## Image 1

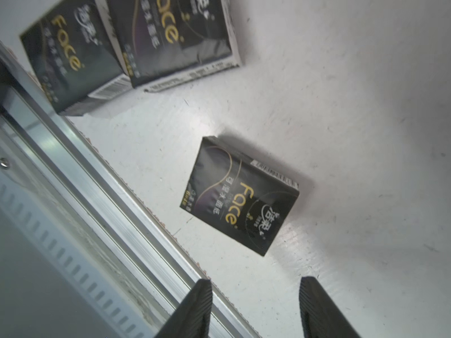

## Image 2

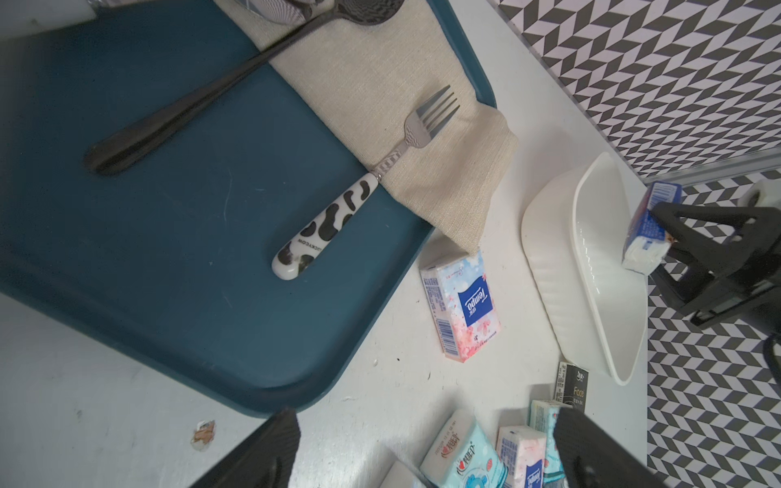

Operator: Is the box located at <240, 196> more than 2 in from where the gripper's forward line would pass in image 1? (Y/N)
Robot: N
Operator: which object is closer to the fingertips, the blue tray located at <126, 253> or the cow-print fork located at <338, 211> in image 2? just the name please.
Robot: cow-print fork
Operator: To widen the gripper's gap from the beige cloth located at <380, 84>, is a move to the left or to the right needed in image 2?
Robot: right
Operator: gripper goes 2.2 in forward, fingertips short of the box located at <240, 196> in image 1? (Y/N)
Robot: N
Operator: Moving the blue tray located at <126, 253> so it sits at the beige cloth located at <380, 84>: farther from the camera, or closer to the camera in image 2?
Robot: farther
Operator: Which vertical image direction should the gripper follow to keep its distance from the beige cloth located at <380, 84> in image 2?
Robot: down
